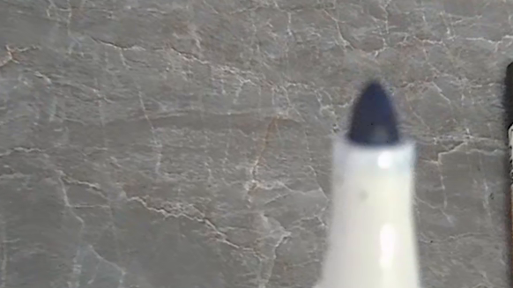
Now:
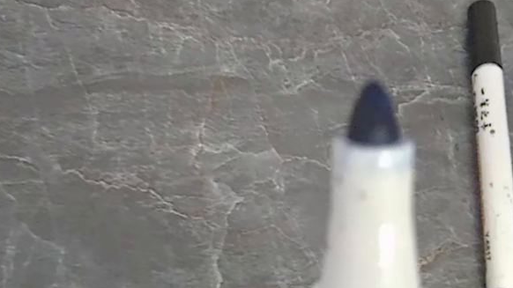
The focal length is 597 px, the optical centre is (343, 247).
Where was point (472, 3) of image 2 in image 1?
[511, 62]
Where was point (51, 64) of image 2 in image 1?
[122, 99]
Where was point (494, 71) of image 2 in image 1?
out of view
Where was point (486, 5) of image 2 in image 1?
out of view
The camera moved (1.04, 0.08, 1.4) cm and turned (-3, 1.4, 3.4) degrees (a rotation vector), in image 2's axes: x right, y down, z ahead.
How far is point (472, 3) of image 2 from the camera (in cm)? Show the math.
In image 1: (511, 62)
Lens distortion: small, but non-square pixels can throw off triangulation
Depth ≈ 28.0 cm
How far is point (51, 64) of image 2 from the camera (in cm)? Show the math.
In image 1: (122, 99)
Lens distortion: small, but non-square pixels can throw off triangulation
Depth ≈ 22.8 cm
